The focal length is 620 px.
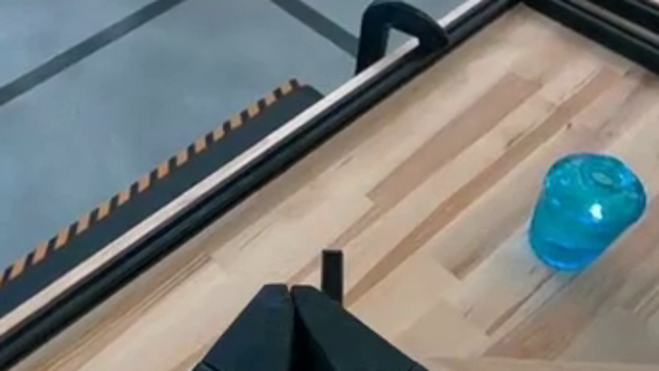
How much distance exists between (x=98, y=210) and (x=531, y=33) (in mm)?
1226

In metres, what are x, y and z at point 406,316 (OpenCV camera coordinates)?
(0.060, 0.106, 0.513)

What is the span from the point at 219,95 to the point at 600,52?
1.324 meters

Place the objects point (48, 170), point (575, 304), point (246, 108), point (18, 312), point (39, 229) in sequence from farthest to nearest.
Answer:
point (246, 108) > point (48, 170) > point (39, 229) > point (575, 304) > point (18, 312)

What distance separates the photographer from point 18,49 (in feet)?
6.469

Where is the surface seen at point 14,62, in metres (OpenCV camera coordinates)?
(-1.037, -0.408, 1.933)

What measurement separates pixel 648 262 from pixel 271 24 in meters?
1.704

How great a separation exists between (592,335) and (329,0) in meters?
1.821

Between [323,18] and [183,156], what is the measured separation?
72.1cm

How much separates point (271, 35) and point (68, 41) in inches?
26.93

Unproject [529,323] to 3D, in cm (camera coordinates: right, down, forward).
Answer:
(15.5, 11.0, 51.4)

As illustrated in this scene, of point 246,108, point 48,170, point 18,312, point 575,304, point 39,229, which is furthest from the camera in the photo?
point 246,108

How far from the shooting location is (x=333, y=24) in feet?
6.856

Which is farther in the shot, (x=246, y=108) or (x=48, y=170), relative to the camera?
(x=246, y=108)

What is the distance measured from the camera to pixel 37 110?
180.5cm

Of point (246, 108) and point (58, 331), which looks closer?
point (58, 331)

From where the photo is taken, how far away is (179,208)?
1.806 feet

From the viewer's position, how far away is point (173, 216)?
54.6cm

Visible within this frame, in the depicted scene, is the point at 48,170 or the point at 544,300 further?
the point at 48,170

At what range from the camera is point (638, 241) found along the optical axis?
56.6cm

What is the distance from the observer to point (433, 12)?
2.137 meters

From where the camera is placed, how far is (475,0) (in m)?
0.738

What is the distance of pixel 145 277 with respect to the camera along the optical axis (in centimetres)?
52.1
